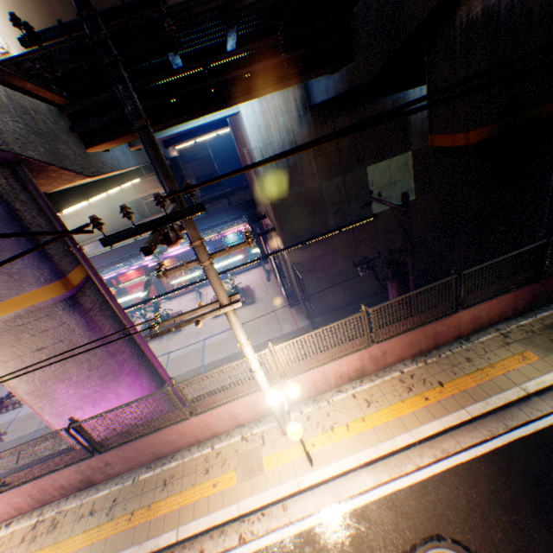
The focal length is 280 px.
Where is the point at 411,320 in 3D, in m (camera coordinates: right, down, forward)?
(3.77, 1.24, 7.72)

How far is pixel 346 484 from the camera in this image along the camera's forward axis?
593cm

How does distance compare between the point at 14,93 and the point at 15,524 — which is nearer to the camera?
the point at 14,93

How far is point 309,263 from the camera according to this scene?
18609mm

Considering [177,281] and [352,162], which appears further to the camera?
[177,281]

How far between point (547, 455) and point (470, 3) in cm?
950

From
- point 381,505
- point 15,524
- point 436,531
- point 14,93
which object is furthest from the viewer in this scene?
point 15,524

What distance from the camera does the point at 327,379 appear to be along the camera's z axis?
7.54 m

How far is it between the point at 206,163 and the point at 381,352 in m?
44.2

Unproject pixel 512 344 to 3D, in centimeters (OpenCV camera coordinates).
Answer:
(626, 180, 733)

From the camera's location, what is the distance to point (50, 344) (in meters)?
7.25

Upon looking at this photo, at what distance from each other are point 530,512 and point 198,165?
48.1m

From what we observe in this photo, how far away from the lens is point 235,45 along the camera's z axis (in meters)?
8.39

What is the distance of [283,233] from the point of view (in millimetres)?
17359

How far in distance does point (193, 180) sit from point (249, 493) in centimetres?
4975

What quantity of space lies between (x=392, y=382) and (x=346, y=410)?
4.84 ft

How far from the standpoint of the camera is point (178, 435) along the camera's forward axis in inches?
287

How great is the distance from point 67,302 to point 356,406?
7.78m

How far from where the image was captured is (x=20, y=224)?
19.8 ft

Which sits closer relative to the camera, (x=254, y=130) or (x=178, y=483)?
(x=178, y=483)

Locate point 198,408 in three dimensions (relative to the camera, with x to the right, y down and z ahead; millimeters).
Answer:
(-2061, 3474, 7289)

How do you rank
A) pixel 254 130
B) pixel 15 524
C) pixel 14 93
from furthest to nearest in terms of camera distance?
1. pixel 254 130
2. pixel 15 524
3. pixel 14 93

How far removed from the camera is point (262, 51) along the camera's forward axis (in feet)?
29.3
